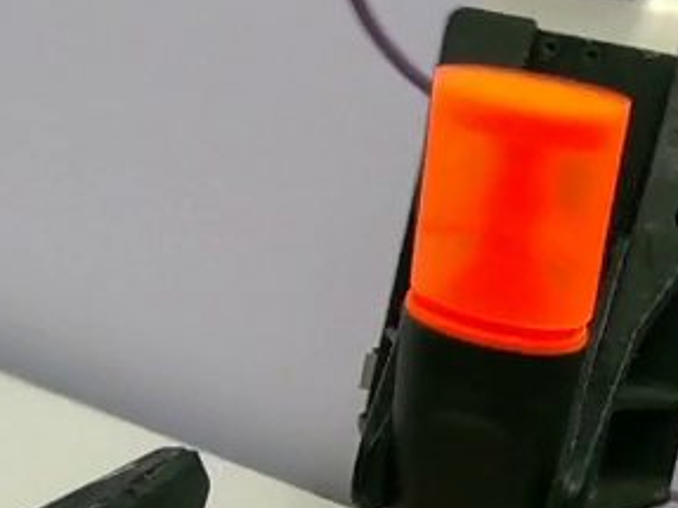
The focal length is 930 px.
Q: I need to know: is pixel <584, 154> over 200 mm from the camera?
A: No
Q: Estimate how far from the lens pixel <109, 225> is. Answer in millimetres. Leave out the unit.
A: 830
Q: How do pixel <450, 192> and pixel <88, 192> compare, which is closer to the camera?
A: pixel <450, 192>
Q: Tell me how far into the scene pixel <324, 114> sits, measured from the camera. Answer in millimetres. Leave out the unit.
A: 770
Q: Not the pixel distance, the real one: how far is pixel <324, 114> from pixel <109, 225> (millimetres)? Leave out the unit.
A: 210
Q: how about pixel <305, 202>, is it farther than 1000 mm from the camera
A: No
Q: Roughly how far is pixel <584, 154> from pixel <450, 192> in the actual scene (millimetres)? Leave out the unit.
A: 19
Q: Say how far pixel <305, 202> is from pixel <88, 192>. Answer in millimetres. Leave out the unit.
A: 183
